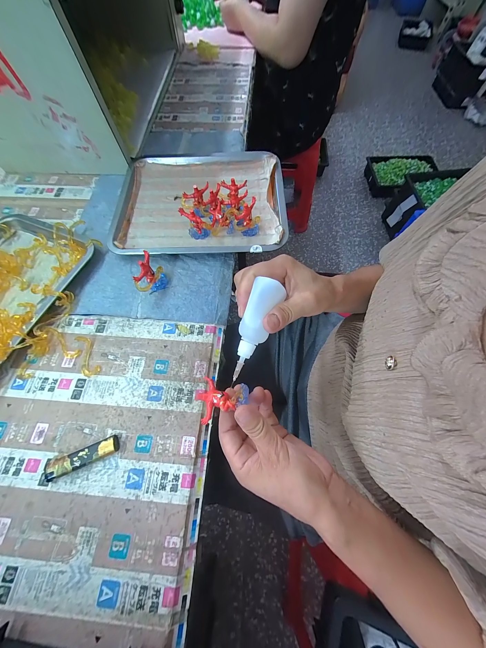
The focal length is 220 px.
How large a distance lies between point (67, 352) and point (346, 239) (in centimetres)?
142.0

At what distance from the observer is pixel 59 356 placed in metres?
0.32

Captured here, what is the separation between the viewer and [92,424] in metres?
0.28

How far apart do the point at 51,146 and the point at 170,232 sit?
30.6cm

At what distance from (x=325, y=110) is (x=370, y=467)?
3.663ft

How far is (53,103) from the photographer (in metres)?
0.36

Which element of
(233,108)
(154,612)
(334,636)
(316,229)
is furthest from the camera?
(316,229)

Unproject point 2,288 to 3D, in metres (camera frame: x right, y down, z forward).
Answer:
(-0.392, -0.057, 0.351)

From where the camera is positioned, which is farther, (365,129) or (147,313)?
(365,129)

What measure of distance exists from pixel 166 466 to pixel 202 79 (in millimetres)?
956

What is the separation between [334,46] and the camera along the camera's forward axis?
2.159 feet

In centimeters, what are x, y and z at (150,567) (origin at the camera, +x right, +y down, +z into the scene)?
(-9.5, 25.1, 22.2)

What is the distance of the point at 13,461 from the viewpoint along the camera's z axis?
0.26 meters

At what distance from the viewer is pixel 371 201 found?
1.41 m

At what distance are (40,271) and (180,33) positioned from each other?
1.00 m

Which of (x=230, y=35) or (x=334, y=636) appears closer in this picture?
(x=334, y=636)

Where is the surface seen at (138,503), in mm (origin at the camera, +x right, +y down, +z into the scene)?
(-118, 203, 243)

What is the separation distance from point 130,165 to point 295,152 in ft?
2.45

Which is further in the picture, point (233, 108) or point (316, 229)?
point (316, 229)

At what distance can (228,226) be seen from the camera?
1.253 ft

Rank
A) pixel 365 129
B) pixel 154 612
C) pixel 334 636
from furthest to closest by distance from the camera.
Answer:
1. pixel 365 129
2. pixel 334 636
3. pixel 154 612

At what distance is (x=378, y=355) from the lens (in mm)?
242

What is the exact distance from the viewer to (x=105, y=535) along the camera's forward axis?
0.766 feet
